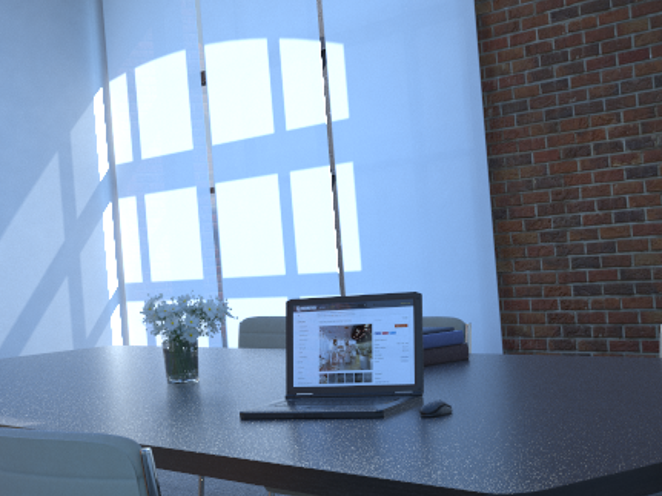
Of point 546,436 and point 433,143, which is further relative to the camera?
point 433,143

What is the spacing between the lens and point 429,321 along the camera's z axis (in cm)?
525

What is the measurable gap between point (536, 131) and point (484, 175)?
1.20 feet

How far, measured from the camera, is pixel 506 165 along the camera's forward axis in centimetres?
694

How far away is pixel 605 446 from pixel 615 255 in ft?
12.9

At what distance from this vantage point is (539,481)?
2294 millimetres

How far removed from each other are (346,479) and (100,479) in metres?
0.45

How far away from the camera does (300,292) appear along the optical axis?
8220 millimetres

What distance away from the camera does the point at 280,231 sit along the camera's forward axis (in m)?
8.35

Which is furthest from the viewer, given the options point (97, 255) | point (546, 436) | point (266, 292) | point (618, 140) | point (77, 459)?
point (97, 255)

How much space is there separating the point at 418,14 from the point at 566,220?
1421mm

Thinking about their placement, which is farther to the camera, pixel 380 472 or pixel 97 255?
pixel 97 255

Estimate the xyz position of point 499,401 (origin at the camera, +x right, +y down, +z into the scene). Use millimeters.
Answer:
(414, 379, 3403)

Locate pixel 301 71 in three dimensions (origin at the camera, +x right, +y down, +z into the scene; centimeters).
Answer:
(-18, -105, 807)

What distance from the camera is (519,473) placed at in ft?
7.80

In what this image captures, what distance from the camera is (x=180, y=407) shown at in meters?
3.77

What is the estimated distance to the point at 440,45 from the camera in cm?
715

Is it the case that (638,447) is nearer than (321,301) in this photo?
Yes

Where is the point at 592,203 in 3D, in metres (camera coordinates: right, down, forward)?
(1.23, -0.21, 6.53)

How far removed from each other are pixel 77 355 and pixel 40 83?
3.89 metres

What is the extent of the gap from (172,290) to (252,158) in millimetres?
1342

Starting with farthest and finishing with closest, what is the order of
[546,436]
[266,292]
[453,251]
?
[266,292] > [453,251] > [546,436]

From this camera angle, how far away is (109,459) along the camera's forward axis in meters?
2.40
